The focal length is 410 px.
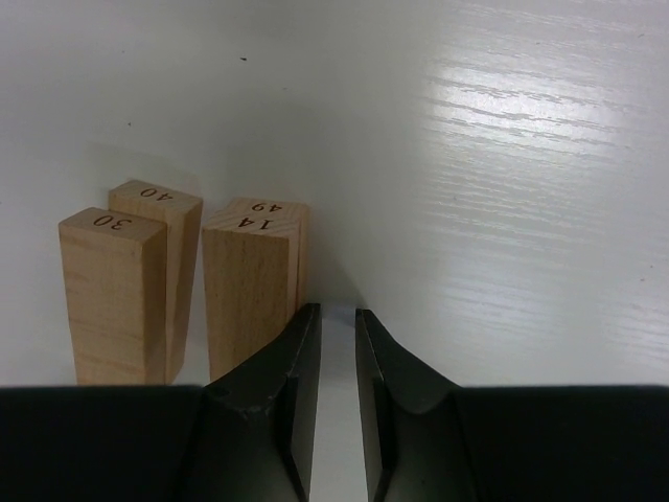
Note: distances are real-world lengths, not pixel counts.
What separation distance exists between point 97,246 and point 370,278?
8.3cm

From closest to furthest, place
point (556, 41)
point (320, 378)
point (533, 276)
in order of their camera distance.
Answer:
point (556, 41) → point (533, 276) → point (320, 378)

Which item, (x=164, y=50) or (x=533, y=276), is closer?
(x=164, y=50)

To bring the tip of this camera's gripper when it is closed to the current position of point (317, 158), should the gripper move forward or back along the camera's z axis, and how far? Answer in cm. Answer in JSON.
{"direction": "back", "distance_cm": 2.4}

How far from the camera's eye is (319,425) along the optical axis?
0.17 meters

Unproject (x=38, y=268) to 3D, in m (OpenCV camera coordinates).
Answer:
(-0.113, 0.005, 0.151)

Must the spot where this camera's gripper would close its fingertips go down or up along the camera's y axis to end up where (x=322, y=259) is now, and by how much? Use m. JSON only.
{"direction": "up", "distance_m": 0.020}

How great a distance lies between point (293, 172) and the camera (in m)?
0.13

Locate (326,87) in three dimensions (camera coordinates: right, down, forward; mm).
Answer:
(-4, -48, 116)

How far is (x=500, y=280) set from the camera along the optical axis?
0.14 m

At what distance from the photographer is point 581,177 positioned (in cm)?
12.1

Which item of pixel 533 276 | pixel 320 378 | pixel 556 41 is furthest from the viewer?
pixel 320 378

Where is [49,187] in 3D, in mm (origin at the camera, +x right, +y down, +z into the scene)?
(-98, -23, 137)

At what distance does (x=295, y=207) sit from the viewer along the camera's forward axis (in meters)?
0.13

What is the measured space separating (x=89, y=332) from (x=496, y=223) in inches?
5.15

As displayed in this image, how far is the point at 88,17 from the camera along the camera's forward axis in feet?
0.37

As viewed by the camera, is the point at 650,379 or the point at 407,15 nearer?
the point at 407,15

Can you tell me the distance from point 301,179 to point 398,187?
0.03 metres

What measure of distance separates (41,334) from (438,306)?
0.519ft

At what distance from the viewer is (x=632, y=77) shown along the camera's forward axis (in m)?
0.11

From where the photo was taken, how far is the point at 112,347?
0.418 feet

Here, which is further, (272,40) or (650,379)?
(650,379)

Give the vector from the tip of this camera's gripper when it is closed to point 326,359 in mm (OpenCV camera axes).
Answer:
(-3, 18, 9)

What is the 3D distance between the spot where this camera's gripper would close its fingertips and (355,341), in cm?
2.0

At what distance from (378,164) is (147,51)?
0.241 feet

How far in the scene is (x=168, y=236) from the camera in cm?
12.4
